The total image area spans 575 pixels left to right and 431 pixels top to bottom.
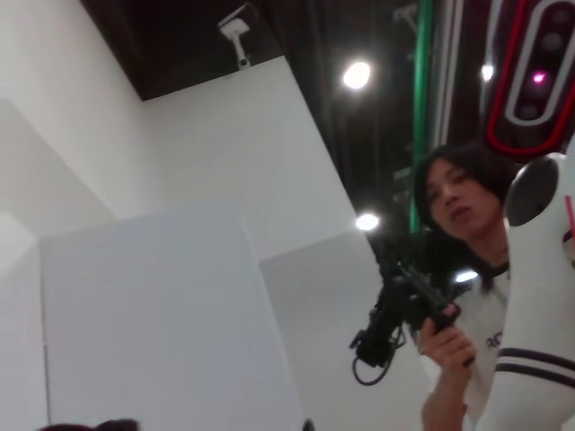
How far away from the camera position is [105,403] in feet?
2.91

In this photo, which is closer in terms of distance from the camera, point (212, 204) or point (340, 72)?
point (212, 204)

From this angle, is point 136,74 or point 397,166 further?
point 397,166

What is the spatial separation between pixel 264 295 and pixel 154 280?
0.686ft

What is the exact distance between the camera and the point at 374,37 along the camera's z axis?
343.5 cm

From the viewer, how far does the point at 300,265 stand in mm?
2036

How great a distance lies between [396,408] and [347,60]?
249.4 cm

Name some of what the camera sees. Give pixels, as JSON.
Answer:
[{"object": "person", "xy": [467, 297]}]

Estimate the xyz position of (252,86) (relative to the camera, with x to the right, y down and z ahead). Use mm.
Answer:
(-146, -651, 2708)

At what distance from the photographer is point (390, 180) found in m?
4.51

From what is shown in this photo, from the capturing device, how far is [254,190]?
2.30 m

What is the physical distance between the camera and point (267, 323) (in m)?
0.95

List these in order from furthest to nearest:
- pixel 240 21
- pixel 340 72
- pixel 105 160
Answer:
pixel 340 72
pixel 240 21
pixel 105 160

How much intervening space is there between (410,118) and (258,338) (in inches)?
132.97

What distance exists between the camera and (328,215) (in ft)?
7.04

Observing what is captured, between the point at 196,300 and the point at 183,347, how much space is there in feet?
0.29

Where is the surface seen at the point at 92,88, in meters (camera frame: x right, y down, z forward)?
(-0.688, -0.475, 2.015)

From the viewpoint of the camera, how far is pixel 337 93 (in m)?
3.78
